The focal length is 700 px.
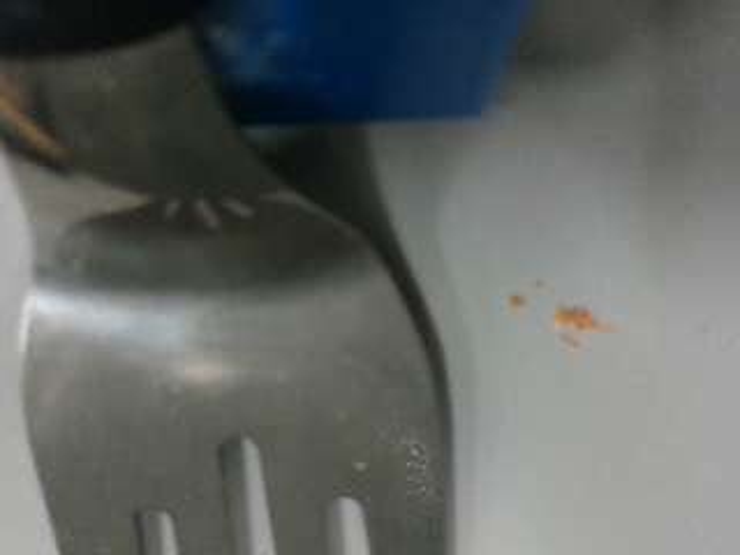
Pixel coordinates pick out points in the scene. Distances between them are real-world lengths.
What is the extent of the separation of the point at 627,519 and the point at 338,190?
1.92 inches

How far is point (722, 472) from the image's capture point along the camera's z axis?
0.078 metres

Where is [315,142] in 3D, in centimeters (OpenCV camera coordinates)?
(-0.6, -1.3, 6.9)

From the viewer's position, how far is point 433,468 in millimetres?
79

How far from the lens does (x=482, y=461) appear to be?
78 millimetres

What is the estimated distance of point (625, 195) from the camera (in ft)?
0.226

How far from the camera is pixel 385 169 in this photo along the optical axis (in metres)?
0.069

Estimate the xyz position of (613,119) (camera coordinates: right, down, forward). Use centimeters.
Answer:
(2.2, -1.5, 6.7)

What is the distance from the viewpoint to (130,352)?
0.250 feet

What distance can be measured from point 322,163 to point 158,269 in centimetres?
2.1

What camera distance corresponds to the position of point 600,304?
0.237 ft

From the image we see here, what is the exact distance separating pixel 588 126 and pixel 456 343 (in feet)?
0.083

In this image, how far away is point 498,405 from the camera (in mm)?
76

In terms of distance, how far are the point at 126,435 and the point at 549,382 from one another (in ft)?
0.154

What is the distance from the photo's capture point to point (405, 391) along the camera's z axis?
0.077 meters

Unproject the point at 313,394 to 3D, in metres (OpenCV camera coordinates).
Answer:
(-0.007, 0.013, 0.078)

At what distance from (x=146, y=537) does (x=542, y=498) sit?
46mm

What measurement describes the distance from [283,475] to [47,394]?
2.7 cm
